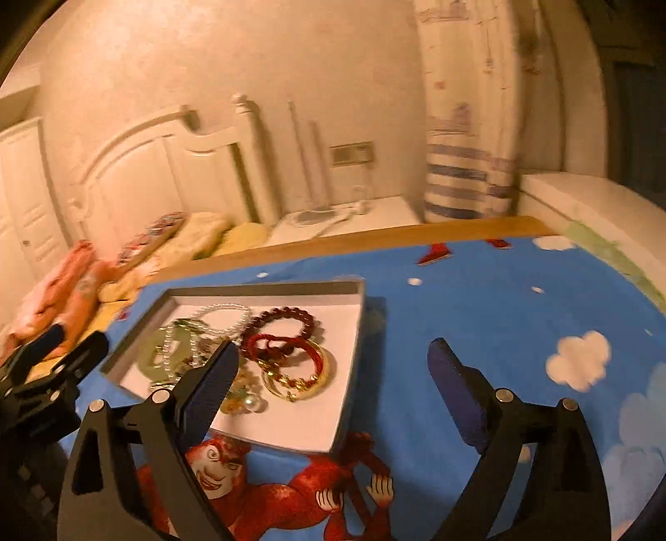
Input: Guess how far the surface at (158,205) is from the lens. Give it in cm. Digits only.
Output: 102.8
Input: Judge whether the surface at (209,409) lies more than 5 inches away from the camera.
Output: no
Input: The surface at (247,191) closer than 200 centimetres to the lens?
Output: yes
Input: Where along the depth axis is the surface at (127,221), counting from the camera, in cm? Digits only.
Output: 108.0
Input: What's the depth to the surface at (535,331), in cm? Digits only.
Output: 18.1
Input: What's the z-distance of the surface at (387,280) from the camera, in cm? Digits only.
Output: 29.1
